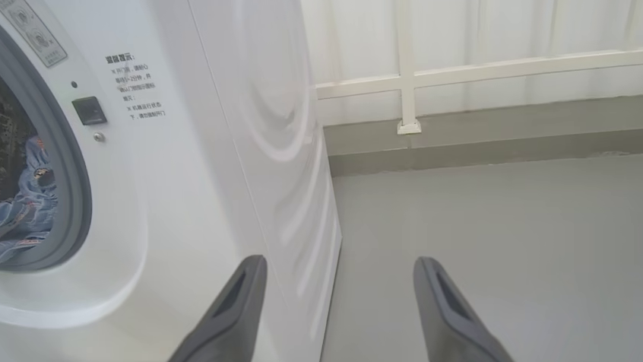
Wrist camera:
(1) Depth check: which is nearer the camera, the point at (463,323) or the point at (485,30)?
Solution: point at (463,323)
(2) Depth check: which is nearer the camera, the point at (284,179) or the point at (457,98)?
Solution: point at (284,179)
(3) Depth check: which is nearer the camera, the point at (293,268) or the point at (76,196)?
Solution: point at (76,196)
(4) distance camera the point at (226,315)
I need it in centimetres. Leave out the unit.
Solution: 8.2
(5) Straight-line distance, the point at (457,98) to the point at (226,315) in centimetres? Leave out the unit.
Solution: 130.9
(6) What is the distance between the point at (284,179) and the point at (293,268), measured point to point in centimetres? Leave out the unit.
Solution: 12.1
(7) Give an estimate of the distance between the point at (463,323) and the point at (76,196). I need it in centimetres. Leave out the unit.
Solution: 39.8
